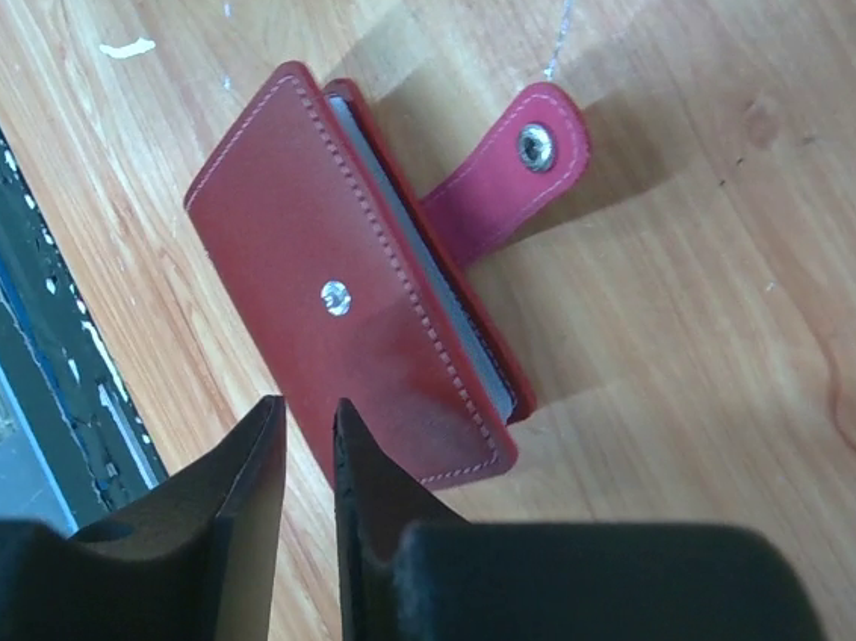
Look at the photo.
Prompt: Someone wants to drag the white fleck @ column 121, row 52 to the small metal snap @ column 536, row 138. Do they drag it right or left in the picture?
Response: right

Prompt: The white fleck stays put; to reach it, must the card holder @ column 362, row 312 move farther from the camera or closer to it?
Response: farther

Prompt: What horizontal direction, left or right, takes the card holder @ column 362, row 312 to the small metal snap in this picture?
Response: right

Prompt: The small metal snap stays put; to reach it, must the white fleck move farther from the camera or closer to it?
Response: closer

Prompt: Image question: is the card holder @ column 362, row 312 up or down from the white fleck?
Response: down

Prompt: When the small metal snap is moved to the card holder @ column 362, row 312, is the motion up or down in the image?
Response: down

